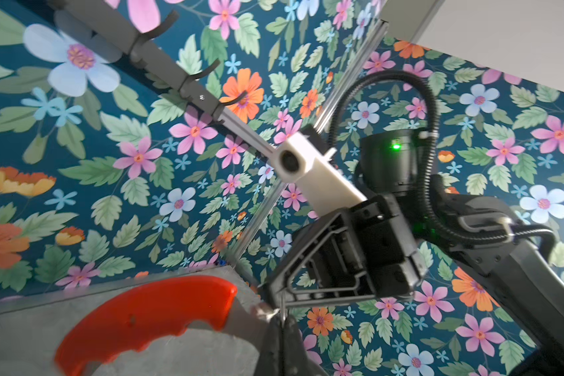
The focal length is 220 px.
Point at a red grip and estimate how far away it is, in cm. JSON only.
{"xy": [152, 311], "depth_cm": 10.7}
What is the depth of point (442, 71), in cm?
67.6
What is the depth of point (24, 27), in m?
0.225
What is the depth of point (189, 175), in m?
0.492
